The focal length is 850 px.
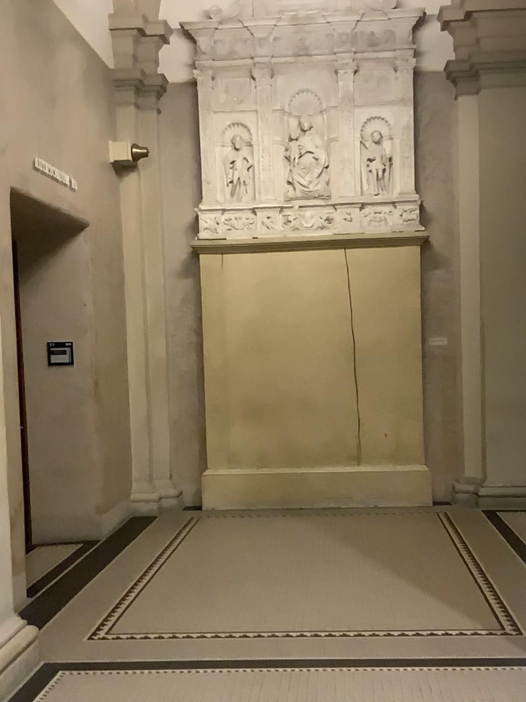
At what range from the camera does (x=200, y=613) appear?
4965 millimetres

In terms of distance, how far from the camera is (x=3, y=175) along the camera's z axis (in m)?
4.37

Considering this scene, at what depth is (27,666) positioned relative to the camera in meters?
4.24

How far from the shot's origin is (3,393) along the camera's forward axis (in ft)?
14.1

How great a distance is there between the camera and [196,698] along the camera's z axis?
3.91 metres

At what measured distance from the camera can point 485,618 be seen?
4.71 meters
